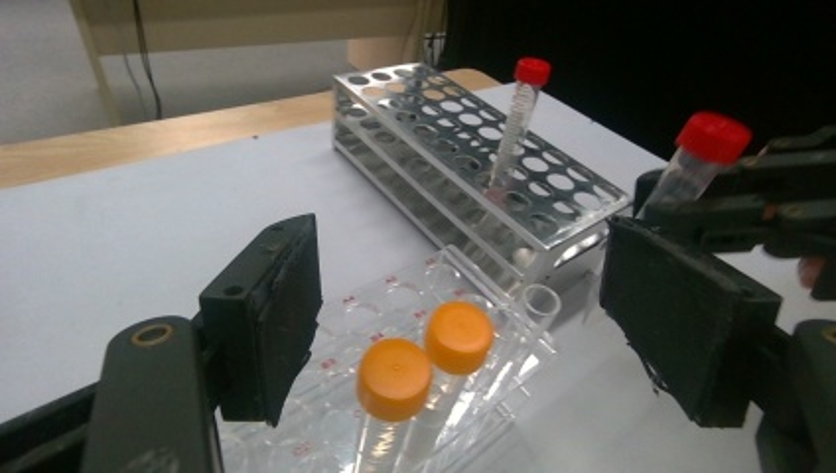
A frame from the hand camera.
Answer true or false: the orange-capped tube near column 395, row 367 is to the left of the red cap near column 714, row 136.
true
If the orange-capped tube near column 395, row 367 tows the red cap near column 714, row 136 behind it, which way is the pair heading in the image, right or left?
left
With a dark bar growing down from the image's top, would the red cap near column 714, row 136 stay uncovered longer than the orange-capped tube near column 395, row 367?
no
